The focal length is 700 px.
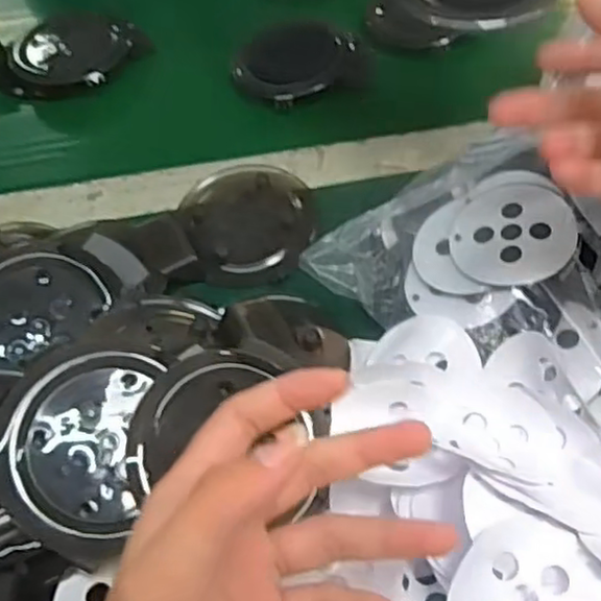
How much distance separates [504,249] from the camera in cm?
33.3

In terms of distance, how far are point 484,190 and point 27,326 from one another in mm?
246

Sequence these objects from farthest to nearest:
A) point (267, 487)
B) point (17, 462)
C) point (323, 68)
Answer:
point (323, 68) > point (17, 462) > point (267, 487)

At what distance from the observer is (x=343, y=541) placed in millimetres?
236

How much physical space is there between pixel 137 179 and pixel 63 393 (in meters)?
0.200

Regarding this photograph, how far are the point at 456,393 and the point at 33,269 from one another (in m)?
0.223

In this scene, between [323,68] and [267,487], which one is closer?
[267,487]

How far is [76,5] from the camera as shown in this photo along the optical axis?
81.1 centimetres

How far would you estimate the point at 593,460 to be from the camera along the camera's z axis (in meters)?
0.287

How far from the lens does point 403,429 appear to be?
0.243 meters

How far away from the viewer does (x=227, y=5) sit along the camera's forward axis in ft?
2.763

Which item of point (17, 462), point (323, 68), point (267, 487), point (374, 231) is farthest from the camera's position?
point (323, 68)

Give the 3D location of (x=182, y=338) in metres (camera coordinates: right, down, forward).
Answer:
(-0.059, 0.020, 0.362)

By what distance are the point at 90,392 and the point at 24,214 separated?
19.7 centimetres

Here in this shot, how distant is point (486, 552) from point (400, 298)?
0.446ft

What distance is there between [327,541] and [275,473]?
0.202 feet

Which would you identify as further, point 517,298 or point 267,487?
point 517,298

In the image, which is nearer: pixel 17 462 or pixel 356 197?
pixel 17 462

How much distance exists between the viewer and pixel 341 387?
0.241 meters

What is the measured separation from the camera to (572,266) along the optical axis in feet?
1.065

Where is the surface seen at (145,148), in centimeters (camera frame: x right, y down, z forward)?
(-19.7, -19.7, 92.8)

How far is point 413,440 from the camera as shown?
24.2 centimetres

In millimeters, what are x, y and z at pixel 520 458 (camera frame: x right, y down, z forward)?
(96, 68, 295)
